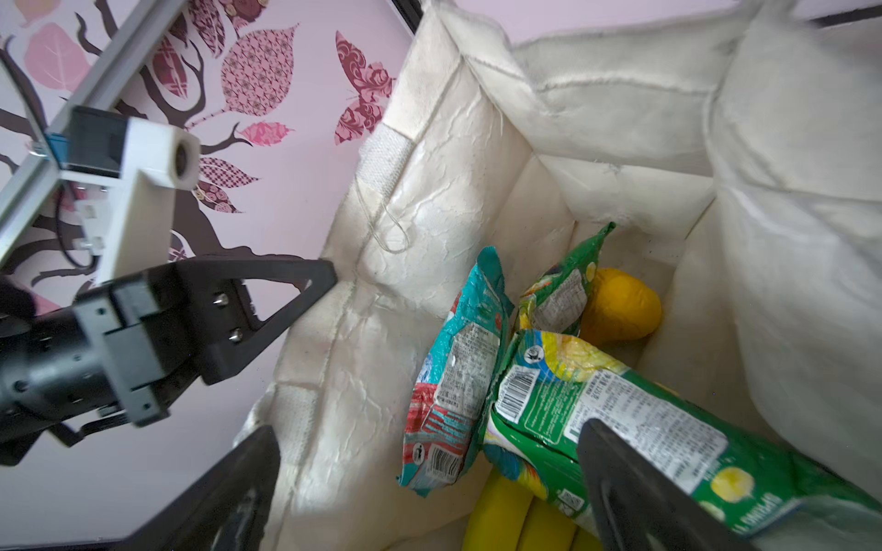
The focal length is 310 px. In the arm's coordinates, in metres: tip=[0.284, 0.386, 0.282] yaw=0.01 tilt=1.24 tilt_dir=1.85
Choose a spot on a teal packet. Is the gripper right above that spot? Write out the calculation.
Teal packet: at (458, 372)
Where the gripper would land: (570, 480)
Offset right in the image ≈ -0.049 m
Offset up in the image ≈ 0.060 m
Image right, in the arm's axes = (cos(yaw), sin(yaw)) = (cos(0.01), sin(0.01)) = (1.000, 0.010)
Image up, in the arm's axes = (-sin(yaw), cos(yaw)) = (-0.010, 1.000)
Move = offset right * image right + offset up * image up = -0.049 * (1.000, 0.010) + 0.060 * (-0.010, 1.000) = (-0.050, 0.060) m
Target = tip + move = (0.284, 0.386) + (-0.050, 0.060) = (0.234, 0.446) m
Distance to move = sqrt((-0.050)^2 + 0.060^2) = 0.078 m
Lined up (within 0.02 m)? 0.078 >= 0.02, so no
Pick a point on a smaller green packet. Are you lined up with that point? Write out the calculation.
Smaller green packet: at (563, 286)
Where the gripper would land: (570, 480)
Offset right in the image ≈ 0.028 m (measured in the arm's xy plane; from this camera angle, the point appears left of the landing spot)
Offset up in the image ≈ 0.117 m
Image right, in the arm's axes = (cos(yaw), sin(yaw)) = (cos(0.01), sin(0.01)) = (1.000, 0.010)
Image up, in the arm's axes = (-sin(yaw), cos(yaw)) = (-0.010, 1.000)
Move = offset right * image right + offset up * image up = 0.028 * (1.000, 0.010) + 0.117 * (-0.010, 1.000) = (0.027, 0.117) m
Target = tip + move = (0.284, 0.386) + (0.027, 0.117) = (0.311, 0.503) m
Distance to move = sqrt(0.027^2 + 0.117^2) = 0.120 m
Lined up (within 0.02 m)? 0.120 >= 0.02, so no
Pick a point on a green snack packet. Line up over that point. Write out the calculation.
Green snack packet: at (596, 396)
Where the gripper would land: (570, 480)
Offset right in the image ≈ 0.031 m
Offset up in the image ≈ 0.033 m
Image right, in the arm's axes = (cos(yaw), sin(yaw)) = (cos(0.01), sin(0.01)) = (1.000, 0.010)
Image up, in the arm's axes = (-sin(yaw), cos(yaw)) = (-0.010, 1.000)
Move = offset right * image right + offset up * image up = 0.031 * (1.000, 0.010) + 0.033 * (-0.010, 1.000) = (0.031, 0.033) m
Target = tip + move = (0.284, 0.386) + (0.031, 0.033) = (0.315, 0.419) m
Distance to move = sqrt(0.031^2 + 0.033^2) = 0.045 m
Lined up already (within 0.02 m)? 0.045 >= 0.02, so no
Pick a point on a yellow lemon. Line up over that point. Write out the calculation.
Yellow lemon: at (620, 306)
Where the gripper would land: (570, 480)
Offset right in the image ≈ 0.057 m
Offset up in the image ≈ 0.119 m
Image right, in the arm's axes = (cos(yaw), sin(yaw)) = (cos(0.01), sin(0.01)) = (1.000, 0.010)
Image up, in the arm's axes = (-sin(yaw), cos(yaw)) = (-0.010, 1.000)
Move = offset right * image right + offset up * image up = 0.057 * (1.000, 0.010) + 0.119 * (-0.010, 1.000) = (0.056, 0.120) m
Target = tip + move = (0.284, 0.386) + (0.056, 0.120) = (0.340, 0.506) m
Distance to move = sqrt(0.056^2 + 0.120^2) = 0.132 m
Lined up already (within 0.02 m)? 0.132 >= 0.02, so no
